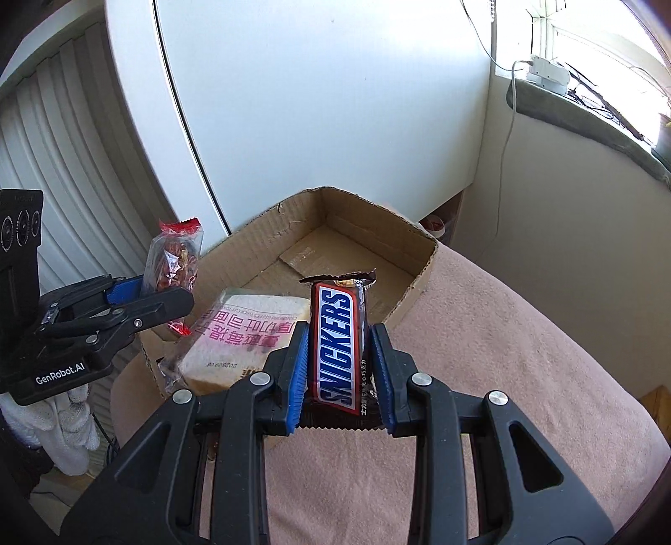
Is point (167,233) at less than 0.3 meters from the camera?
Yes.

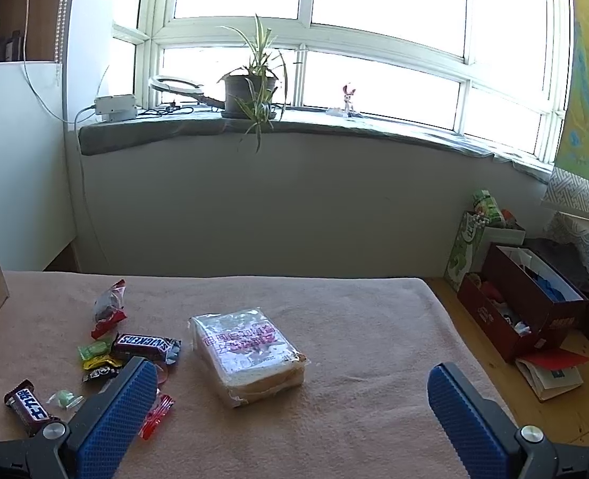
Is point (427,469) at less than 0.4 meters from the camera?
Yes.

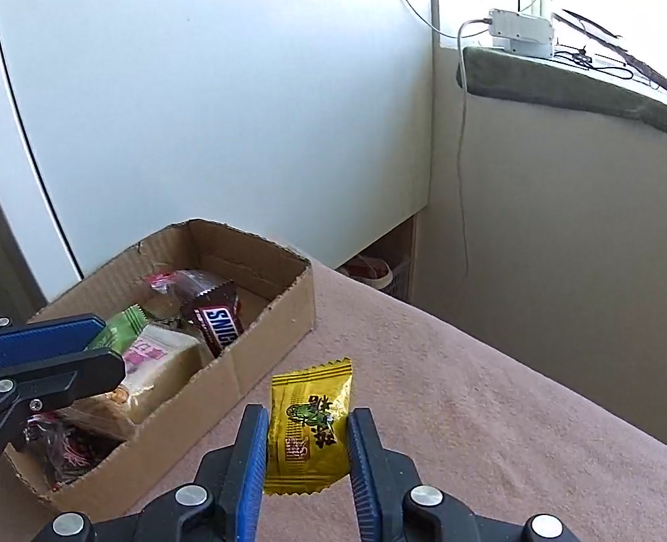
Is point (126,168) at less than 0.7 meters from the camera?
Yes.

